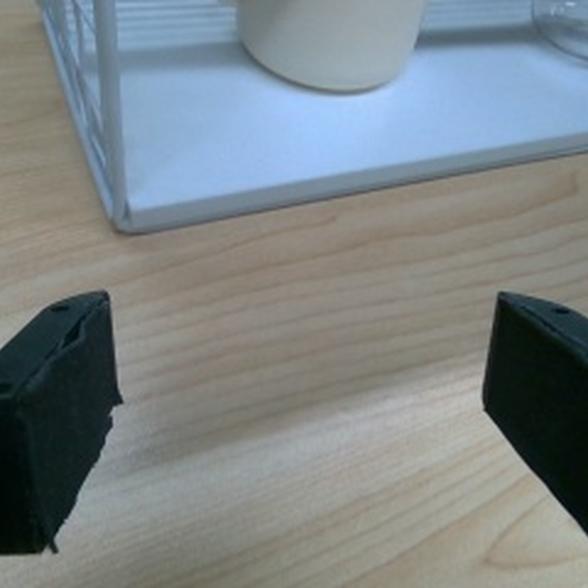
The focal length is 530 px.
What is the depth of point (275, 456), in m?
0.15
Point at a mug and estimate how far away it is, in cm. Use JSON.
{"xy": [334, 40], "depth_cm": 22.0}
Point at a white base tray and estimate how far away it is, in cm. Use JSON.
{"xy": [243, 135], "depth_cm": 21.5}
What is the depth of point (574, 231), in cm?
23.3
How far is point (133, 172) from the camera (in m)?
0.19
